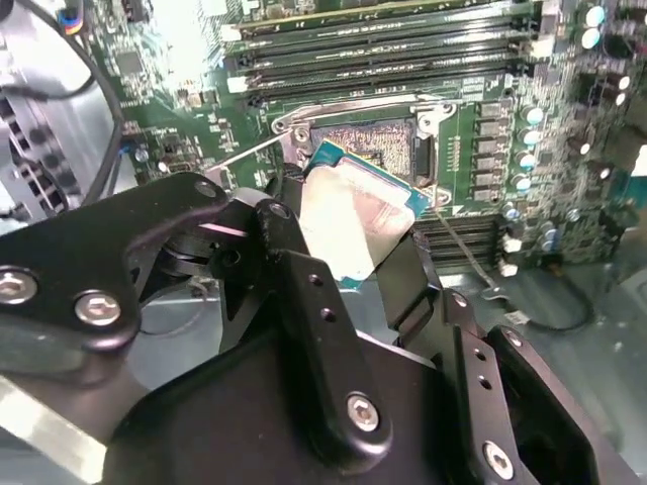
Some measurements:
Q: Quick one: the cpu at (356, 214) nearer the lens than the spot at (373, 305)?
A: Yep
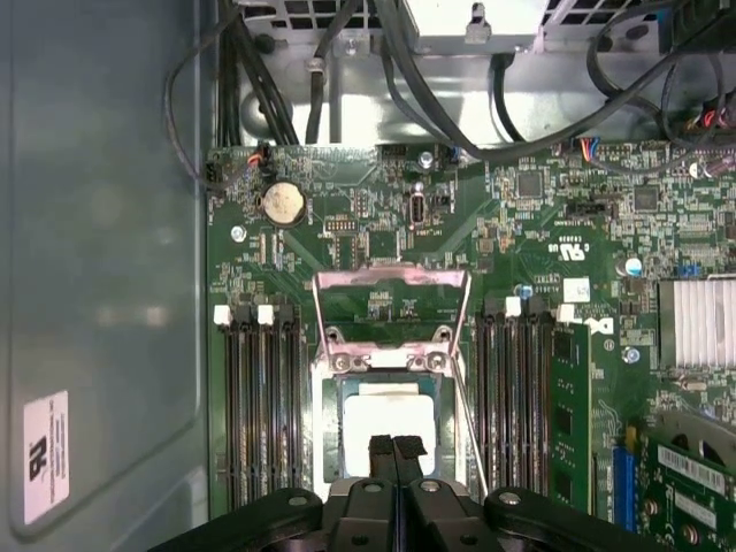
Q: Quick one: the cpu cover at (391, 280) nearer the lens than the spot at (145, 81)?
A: Nope
